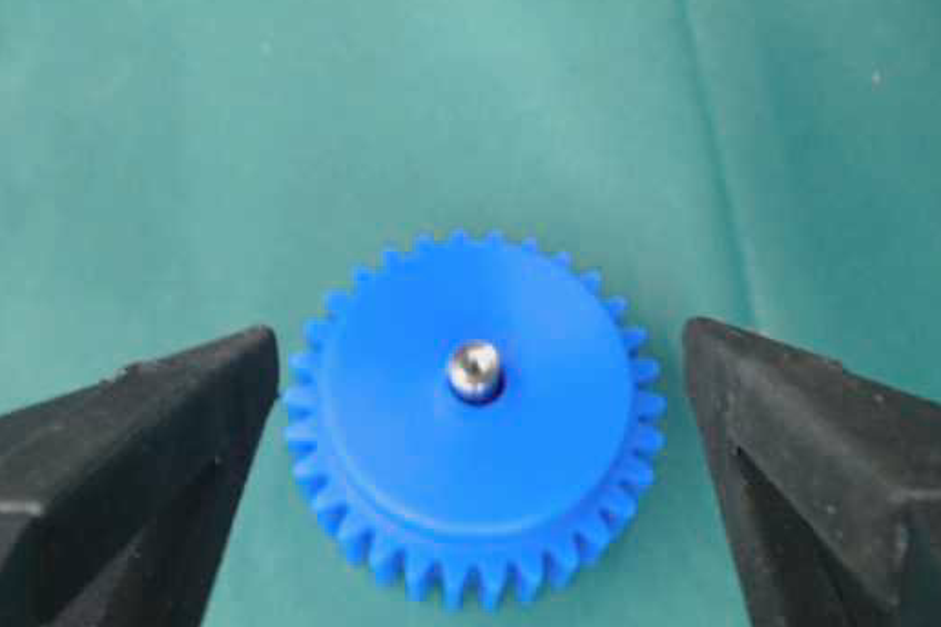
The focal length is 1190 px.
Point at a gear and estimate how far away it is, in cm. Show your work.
Location: (473, 418)
Edges: (326, 530), (624, 302)
Size in the image = √((624 − 326)² + (530 − 302)²) = 375 px
Physical size ≈ 9.1 cm
Distance = focal length × physical size / size in the image = 1190 × 9.1 / 375 = 28.9 cm
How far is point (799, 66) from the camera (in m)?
0.35
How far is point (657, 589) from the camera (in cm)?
29.5
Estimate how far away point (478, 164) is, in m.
0.34
